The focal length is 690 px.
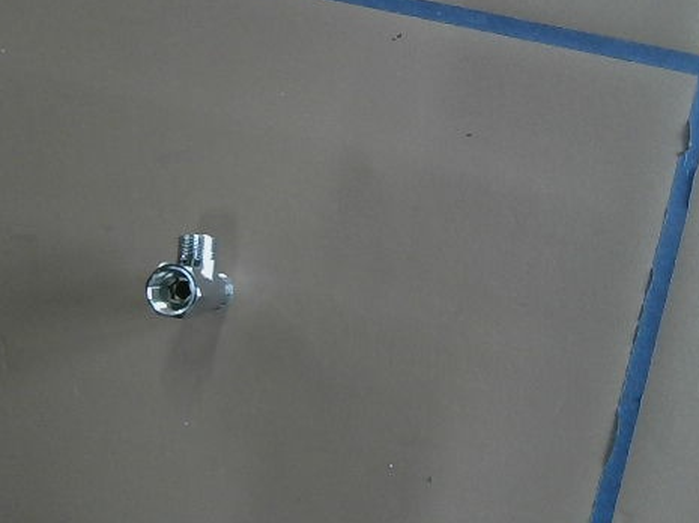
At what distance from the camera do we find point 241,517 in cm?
36.8

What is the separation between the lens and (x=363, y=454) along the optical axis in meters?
0.360

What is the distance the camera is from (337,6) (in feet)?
1.219

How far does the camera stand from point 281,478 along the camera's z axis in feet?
1.200

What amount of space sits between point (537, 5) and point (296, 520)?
0.968 feet

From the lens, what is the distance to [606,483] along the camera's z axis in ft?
1.120

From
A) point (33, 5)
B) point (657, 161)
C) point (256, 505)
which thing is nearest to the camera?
point (657, 161)

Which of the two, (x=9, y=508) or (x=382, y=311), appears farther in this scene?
(x=9, y=508)

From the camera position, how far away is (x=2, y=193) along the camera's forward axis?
39.6 centimetres

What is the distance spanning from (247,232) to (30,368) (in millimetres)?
142

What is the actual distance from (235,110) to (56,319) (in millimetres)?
151

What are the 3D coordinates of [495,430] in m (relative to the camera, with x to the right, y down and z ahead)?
(0.074, 0.085, 0.350)

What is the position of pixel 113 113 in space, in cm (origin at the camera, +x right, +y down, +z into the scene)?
(-13.0, -8.2, 38.8)

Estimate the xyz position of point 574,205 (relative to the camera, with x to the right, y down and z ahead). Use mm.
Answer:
(115, -29, 349)

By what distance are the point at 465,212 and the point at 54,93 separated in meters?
0.238

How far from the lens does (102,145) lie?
0.388 metres

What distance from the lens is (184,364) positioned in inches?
14.81

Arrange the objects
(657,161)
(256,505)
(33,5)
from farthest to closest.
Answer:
(33,5)
(256,505)
(657,161)

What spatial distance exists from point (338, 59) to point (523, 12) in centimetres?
10.0

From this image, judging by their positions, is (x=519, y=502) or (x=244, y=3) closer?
(x=519, y=502)

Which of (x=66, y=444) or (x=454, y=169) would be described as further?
(x=66, y=444)

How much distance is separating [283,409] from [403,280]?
0.092 m

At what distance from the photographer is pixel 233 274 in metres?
0.374
